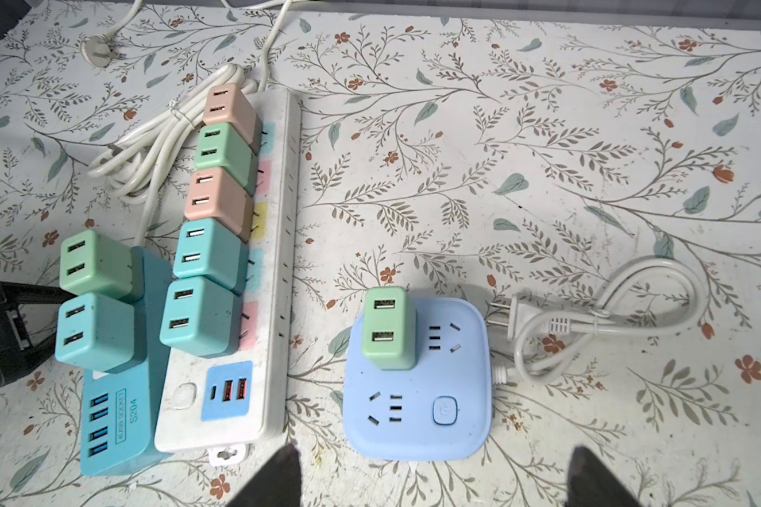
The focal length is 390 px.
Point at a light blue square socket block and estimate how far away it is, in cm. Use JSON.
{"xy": [211, 251], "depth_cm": 26.5}
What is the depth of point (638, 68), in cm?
38.2
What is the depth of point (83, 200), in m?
0.396
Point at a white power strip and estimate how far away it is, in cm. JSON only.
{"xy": [223, 436], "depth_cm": 25.4}
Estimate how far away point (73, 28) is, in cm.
53.0
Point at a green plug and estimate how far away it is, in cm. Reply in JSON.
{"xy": [387, 304], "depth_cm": 23.2}
